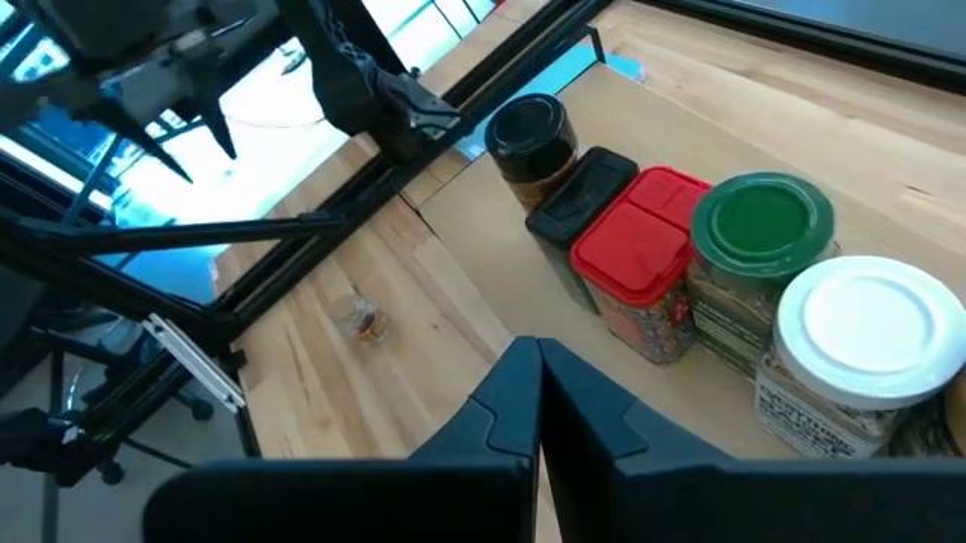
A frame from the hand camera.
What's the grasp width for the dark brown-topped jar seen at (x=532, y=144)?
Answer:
About 4.0 cm.
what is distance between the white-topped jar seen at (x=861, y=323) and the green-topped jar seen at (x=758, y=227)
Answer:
About 4.5 cm.
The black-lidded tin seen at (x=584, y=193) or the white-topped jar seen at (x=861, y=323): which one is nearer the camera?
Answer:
The white-topped jar.
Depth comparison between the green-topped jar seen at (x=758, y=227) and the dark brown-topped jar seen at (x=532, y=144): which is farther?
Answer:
The dark brown-topped jar.
